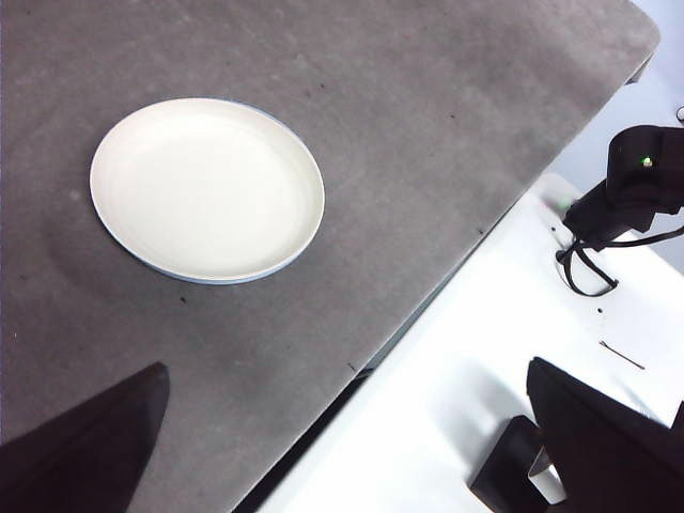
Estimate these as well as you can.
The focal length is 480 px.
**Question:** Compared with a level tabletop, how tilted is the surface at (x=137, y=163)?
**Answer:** 20 degrees

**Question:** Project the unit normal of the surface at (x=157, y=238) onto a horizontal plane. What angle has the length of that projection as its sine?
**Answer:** 4 degrees

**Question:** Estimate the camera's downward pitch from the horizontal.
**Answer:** 61 degrees

